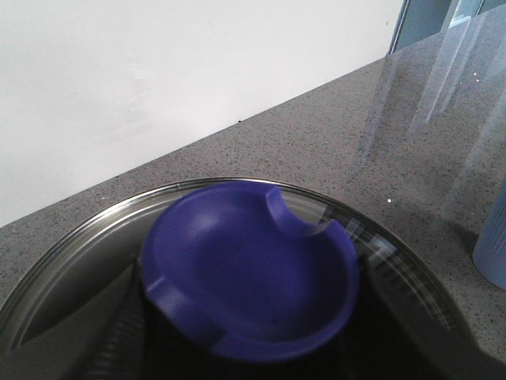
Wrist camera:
- Looking at the image, is the light blue ribbed cup situated on the gripper's left or right?
- right
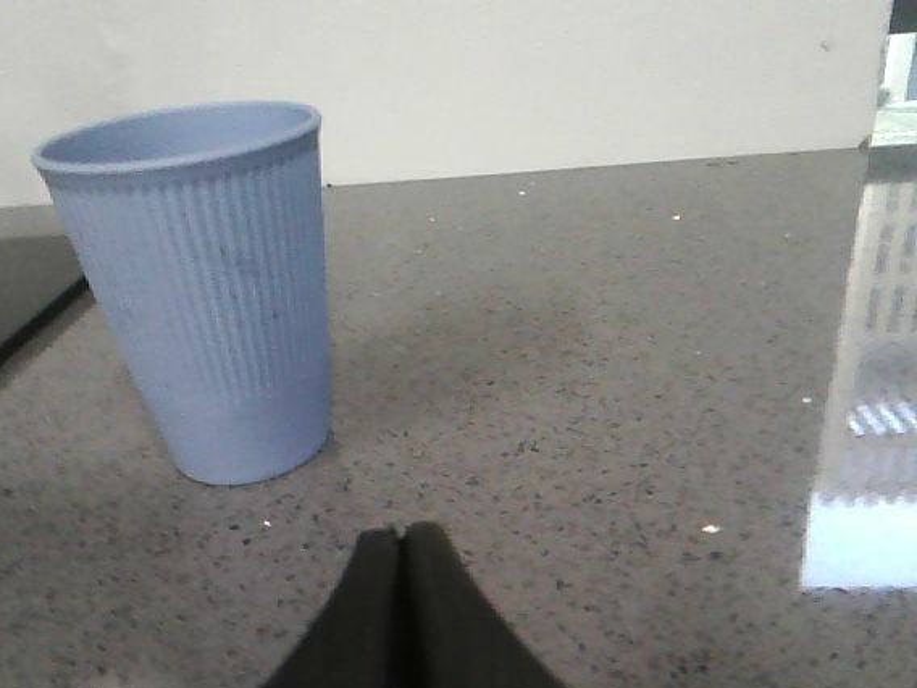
- Looking at the image, is the light blue ribbed cup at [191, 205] situated on the gripper's left or right?
- left
